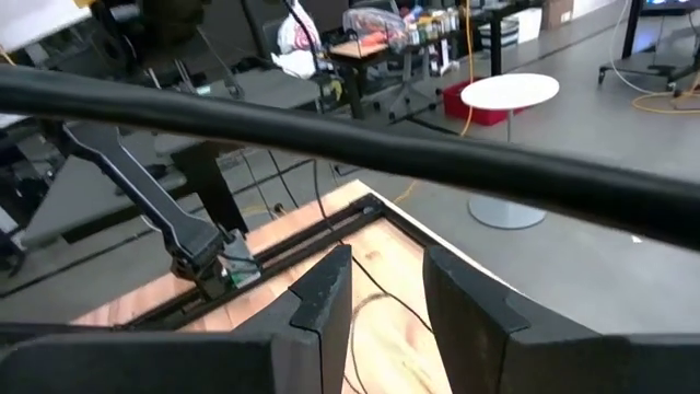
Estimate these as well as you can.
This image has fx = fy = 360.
The 3D distance between the point at 441,197 and the point at 366,322 comes to 164.3 cm.
Compared with the point at 366,322, the point at 343,218 is farther from the lens by 22.6 cm.
The point at 551,108 appears at a camera distance of 273.5 cm.
Behind the point at 59,175, at a greater camera distance, sits the point at 629,120, by 130.4 cm.
